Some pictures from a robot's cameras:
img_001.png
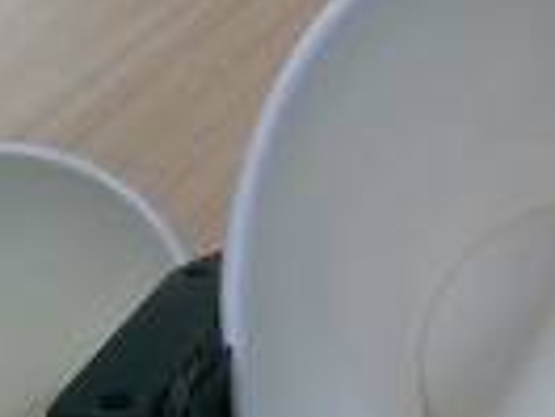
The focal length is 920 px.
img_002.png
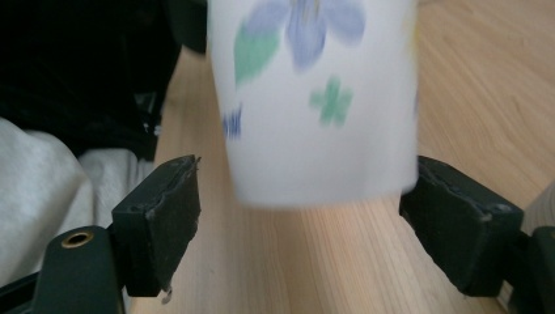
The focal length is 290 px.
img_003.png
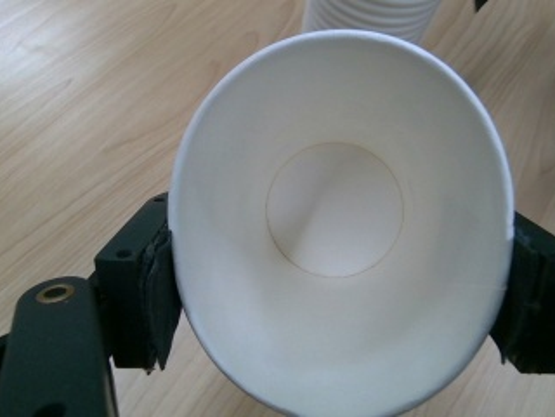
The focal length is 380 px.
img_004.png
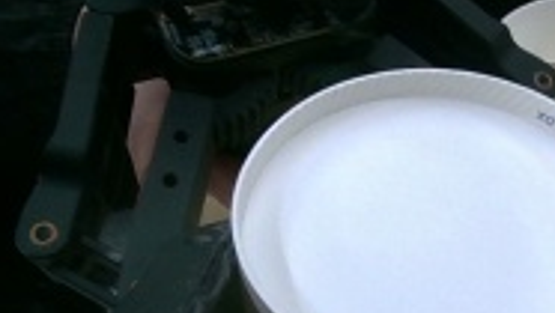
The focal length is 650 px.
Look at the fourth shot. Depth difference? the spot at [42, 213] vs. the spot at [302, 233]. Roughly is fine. 2 in.
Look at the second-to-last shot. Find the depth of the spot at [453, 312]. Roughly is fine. 3 in.
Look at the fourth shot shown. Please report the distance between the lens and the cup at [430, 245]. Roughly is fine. 3 in.
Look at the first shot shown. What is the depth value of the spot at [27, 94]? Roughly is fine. 10 in.
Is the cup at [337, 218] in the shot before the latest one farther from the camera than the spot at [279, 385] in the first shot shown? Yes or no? Yes.
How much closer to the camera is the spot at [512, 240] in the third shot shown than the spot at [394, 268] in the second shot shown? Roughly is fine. 4 in.
